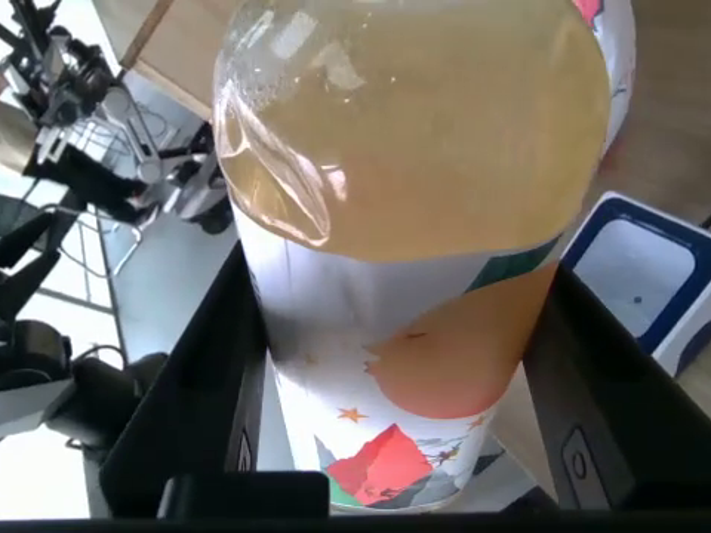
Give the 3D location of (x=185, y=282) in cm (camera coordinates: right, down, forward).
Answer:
(-83.7, 7.6, 238.0)

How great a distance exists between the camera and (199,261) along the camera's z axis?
7.815 ft

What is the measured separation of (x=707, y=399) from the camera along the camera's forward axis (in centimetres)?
32.1

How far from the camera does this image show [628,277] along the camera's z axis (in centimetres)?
32.5

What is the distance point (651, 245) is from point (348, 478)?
28.7 centimetres

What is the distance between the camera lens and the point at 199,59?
71.9 cm

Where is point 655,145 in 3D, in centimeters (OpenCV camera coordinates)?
(25.5, -10.3, 41.4)

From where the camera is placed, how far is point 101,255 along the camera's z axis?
116.83 inches

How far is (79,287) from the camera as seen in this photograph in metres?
2.67

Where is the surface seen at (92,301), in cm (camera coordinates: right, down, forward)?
(-146.5, 19.3, 266.3)

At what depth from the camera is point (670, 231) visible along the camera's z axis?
31.5 centimetres

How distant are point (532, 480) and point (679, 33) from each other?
1.359ft

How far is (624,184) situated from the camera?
1.374 ft

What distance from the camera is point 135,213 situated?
8.989ft
